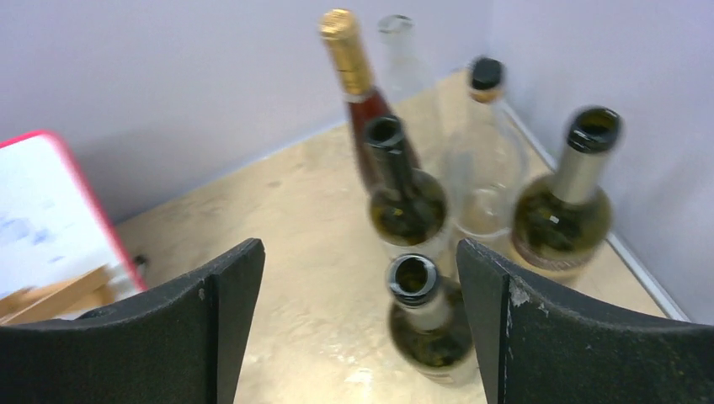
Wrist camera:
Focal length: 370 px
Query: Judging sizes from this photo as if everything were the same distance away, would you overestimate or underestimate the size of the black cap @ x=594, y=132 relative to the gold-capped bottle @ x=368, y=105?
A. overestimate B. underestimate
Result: A
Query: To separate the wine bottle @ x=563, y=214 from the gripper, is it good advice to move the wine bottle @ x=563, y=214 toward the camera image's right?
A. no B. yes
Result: B
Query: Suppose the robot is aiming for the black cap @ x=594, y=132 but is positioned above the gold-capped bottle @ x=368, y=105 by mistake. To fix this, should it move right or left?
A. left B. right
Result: B
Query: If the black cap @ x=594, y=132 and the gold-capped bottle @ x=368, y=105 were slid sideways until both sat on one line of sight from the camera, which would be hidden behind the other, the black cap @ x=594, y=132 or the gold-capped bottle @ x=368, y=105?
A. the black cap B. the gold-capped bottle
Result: B
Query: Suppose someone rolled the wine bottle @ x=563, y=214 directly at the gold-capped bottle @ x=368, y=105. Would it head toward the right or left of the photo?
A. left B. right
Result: A
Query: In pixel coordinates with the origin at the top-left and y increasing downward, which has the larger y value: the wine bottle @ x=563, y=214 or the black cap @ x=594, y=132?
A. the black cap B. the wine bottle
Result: B
